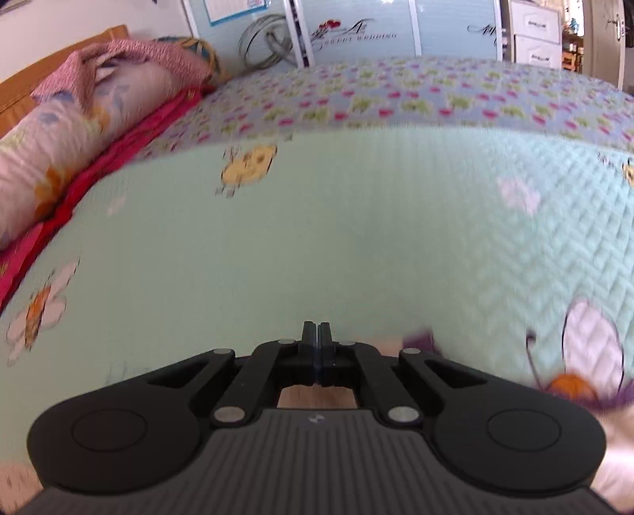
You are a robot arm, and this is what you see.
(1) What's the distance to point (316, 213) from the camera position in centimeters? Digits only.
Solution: 27.8
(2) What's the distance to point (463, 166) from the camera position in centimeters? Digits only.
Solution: 28.9
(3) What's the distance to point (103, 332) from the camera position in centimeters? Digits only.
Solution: 22.4
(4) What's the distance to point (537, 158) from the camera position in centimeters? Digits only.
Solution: 28.1
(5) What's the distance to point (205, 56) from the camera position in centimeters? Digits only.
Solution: 84.0
